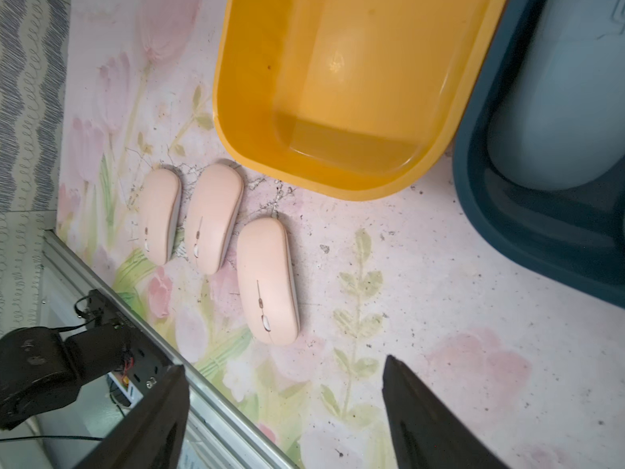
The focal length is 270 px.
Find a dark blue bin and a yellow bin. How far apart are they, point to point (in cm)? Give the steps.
Dark blue bin: at (556, 232), depth: about 15.4 cm
Yellow bin: at (347, 72), depth: about 21.2 cm
Offset in the image plane: about 15.8 cm
Depth offset = 21.2 - 15.4 = 5.8 cm
Straight-line distance = sqrt(offset in the image plane^2 + depth offset^2) = sqrt(15.8^2 + 5.8^2) = 16.8 cm
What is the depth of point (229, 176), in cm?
26.8
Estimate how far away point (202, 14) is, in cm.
28.9
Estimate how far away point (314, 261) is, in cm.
24.1
